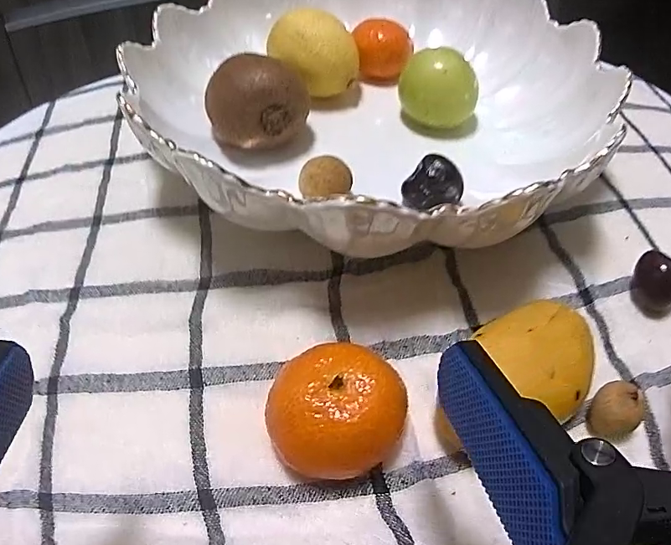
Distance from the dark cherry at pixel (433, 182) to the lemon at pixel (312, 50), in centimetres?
11.5
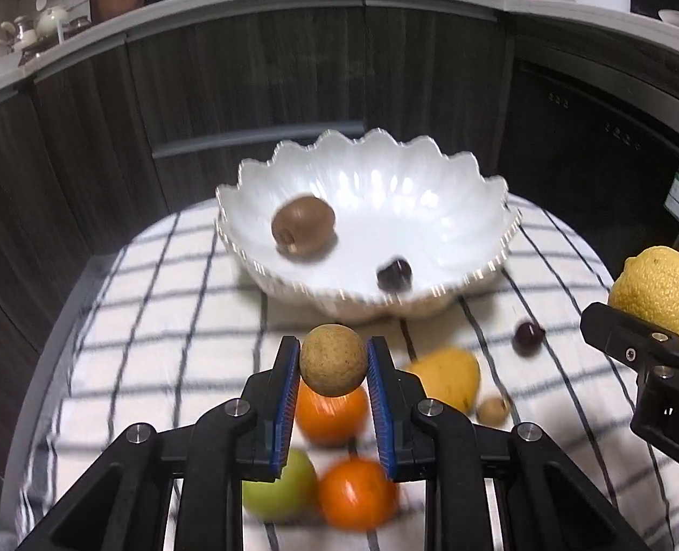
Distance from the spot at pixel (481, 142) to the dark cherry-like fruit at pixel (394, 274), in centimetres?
79.8
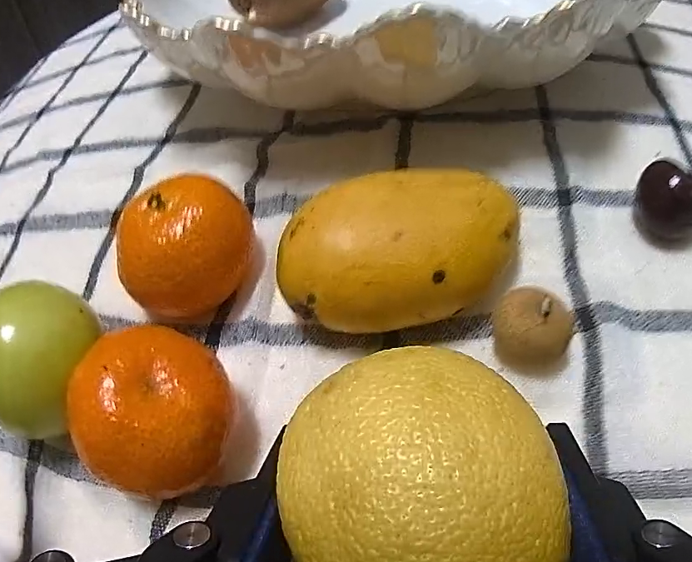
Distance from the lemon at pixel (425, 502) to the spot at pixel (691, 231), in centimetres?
15.3
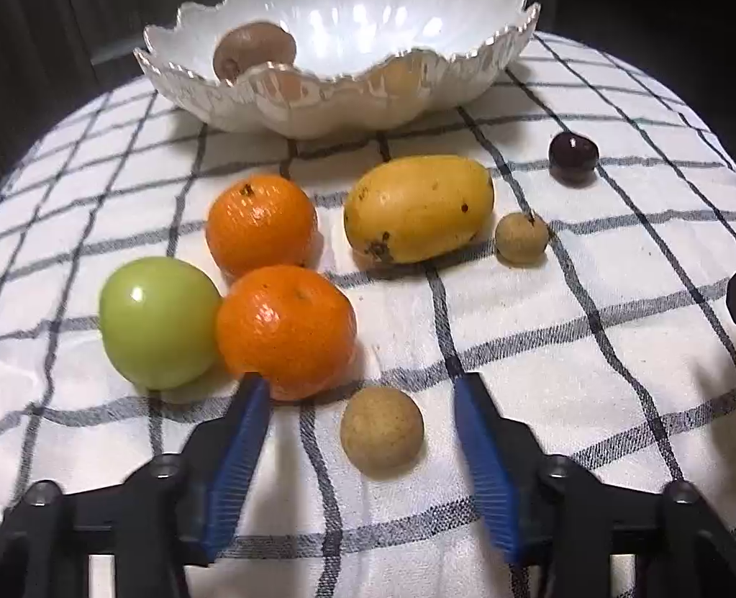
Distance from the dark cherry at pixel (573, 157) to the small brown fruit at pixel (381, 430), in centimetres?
17.6
